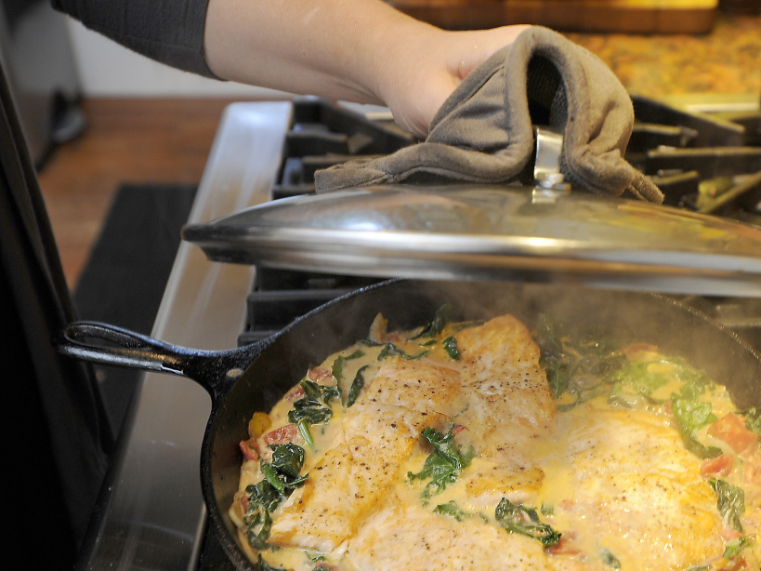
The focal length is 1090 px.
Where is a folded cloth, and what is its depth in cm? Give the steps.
Position in the image: (510, 121)
Edge pixels: (318, 171), (630, 101)
Span in pixels = √((630 − 318)² + (171 − 101)²) = 320 px
Actual span ≈ 15.1 cm
Depth = focal length × actual span ÷ span in pixels = 1090 × 15.1 ÷ 320 = 51.4 cm
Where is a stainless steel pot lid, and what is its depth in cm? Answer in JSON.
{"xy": [522, 240], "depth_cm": 44.7}
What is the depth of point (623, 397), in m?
0.645
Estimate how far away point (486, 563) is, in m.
0.529
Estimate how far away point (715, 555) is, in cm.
55.2
